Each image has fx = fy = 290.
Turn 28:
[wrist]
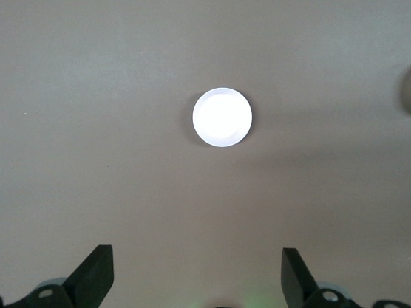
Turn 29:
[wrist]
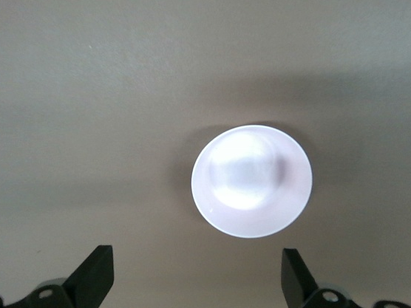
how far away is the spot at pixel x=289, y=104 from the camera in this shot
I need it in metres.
0.297
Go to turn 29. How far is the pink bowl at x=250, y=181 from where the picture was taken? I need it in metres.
0.316
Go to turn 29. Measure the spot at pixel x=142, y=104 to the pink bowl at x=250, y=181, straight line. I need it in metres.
0.143
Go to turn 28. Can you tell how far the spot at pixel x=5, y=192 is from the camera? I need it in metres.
0.660
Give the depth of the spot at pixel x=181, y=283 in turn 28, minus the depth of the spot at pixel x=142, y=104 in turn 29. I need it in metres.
0.392
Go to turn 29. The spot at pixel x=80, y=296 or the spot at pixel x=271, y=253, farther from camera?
spot at pixel x=271, y=253
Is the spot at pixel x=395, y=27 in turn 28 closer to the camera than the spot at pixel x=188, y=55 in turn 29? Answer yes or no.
No.
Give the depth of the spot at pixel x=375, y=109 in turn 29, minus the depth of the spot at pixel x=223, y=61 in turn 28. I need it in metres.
-0.300
